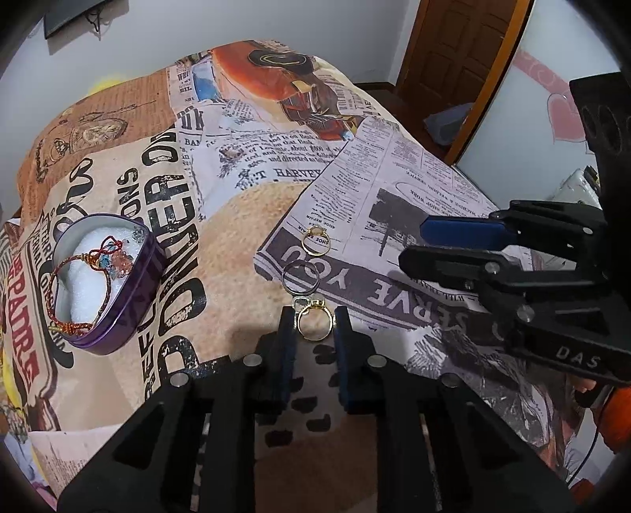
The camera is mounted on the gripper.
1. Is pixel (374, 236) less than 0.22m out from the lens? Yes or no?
yes
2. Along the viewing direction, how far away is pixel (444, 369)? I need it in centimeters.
roughly 10.2cm
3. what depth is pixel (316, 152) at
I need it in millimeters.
roughly 233mm
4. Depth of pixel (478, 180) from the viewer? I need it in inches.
roughly 39.5in
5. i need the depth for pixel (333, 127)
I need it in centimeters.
roughly 27.9cm
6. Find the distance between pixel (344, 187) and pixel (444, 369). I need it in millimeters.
roughly 165mm
